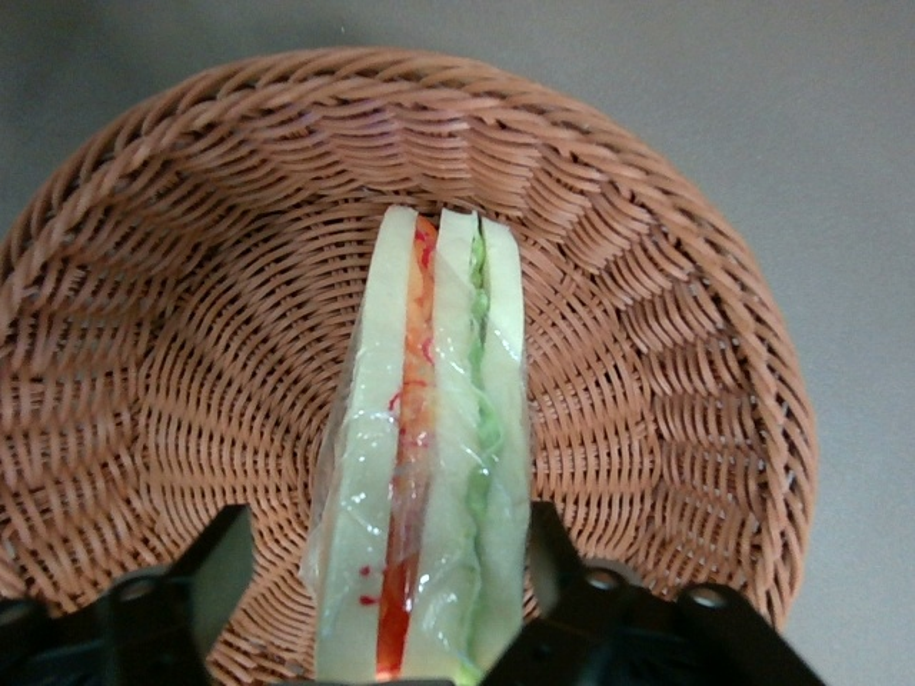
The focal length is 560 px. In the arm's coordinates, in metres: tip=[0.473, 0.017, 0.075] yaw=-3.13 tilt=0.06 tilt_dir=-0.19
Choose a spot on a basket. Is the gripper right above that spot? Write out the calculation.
Basket: at (186, 265)
Where the gripper would land: (420, 527)
Offset right in the picture ≈ -0.095 m
Offset up in the picture ≈ 0.078 m
Picture right, in the arm's axes = (cos(yaw), sin(yaw)) = (cos(-3.13), sin(-3.13)) = (-1.000, -0.012)
Picture up, in the arm's axes = (-sin(yaw), cos(yaw)) = (0.012, -1.000)
Move = offset right × picture right + offset up × picture up = -0.095 × (-1.000, -0.012) + 0.078 × (0.012, -1.000) = (0.096, -0.077) m
New position = tip + move = (0.473, 0.017) + (0.096, -0.077) = (0.569, -0.060) m
Distance to move = √(0.096² + (-0.077)²) = 0.123 m
Lined up (within 0.02 m)? 0.123 ≥ 0.02, so no
